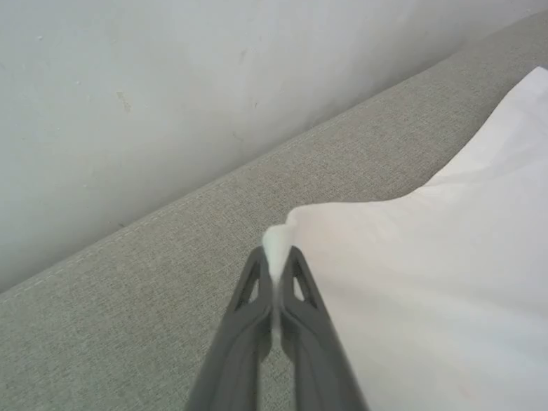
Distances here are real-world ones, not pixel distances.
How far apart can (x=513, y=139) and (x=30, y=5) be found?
0.33m

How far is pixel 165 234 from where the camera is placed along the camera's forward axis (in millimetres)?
218

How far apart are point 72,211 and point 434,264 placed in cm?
30.2

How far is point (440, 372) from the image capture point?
172 millimetres

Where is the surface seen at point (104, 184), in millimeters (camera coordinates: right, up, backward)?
(-150, 18, -310)

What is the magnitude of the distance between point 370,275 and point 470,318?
0.06 meters

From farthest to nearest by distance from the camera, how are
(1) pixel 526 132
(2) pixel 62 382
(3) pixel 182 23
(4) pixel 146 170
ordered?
(4) pixel 146 170 > (1) pixel 526 132 > (3) pixel 182 23 > (2) pixel 62 382

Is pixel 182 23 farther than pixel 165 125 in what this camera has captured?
No

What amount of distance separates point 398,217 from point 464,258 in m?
0.05

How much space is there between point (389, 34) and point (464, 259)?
0.844ft

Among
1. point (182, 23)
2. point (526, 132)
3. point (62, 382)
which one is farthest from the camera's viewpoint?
point (526, 132)

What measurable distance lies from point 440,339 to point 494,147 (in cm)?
16.3

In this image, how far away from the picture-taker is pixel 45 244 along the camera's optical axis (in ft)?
1.07

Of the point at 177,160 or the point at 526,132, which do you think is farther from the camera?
the point at 177,160

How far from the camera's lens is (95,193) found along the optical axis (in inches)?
12.32

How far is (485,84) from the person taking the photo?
11.88 inches

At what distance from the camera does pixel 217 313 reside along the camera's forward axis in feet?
0.61

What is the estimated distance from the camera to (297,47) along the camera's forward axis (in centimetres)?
30.0

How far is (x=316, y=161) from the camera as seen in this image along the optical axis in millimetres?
254

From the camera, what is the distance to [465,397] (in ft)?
0.55

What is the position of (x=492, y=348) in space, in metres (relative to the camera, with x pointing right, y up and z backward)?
(0.116, -0.077, -0.175)

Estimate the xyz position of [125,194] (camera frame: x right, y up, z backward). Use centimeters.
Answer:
(-14.1, 1.0, -33.4)

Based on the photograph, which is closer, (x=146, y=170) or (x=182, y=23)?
(x=182, y=23)
